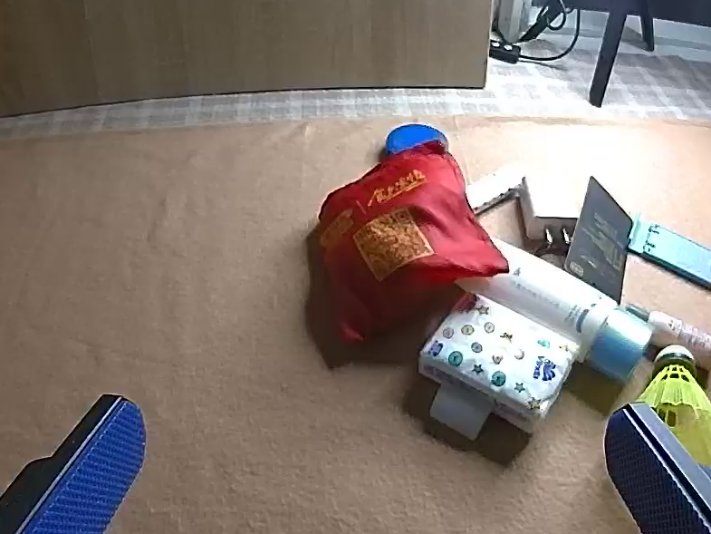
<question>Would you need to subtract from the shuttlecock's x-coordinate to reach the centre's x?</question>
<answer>yes</answer>
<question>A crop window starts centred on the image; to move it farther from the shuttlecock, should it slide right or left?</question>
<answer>left</answer>
